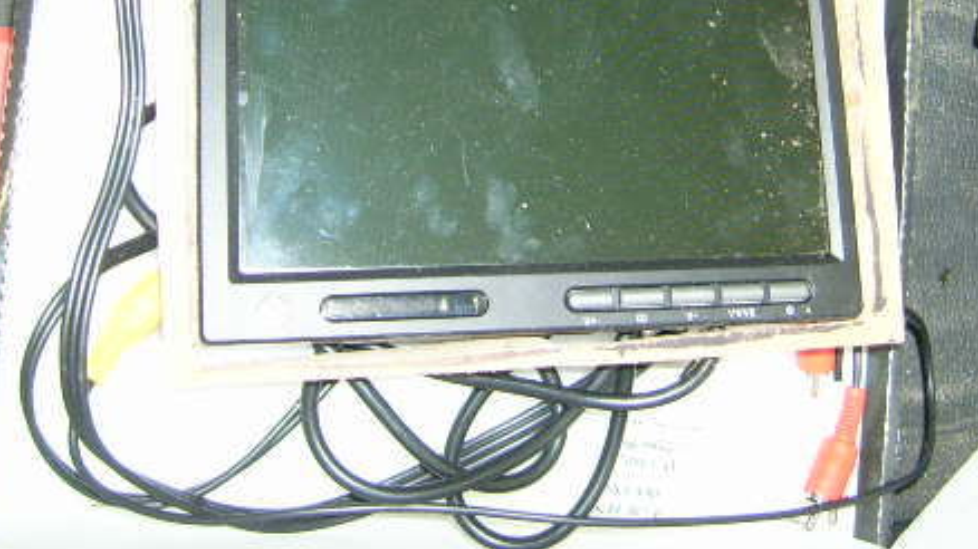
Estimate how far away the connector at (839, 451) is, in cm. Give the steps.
Edges: (862, 388), (821, 501)
Actual size ≈ 3.4 cm
Size in the image = √((862 − 821)² + (501 − 388)²) = 120 px
Focal length ≈ 1450 px
Distance = focal length × actual size / size in the image = 1450 × 3.4 / 120 = 41.1 cm
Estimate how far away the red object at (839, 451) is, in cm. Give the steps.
Edges: (861, 388), (821, 501)
Actual size ≈ 3.3 cm
Size in the image = √((861 − 821)² + (501 − 388)²) = 120 px
Distance = focal length × actual size / size in the image = 1450 × 3.3 / 120 = 39.9 cm
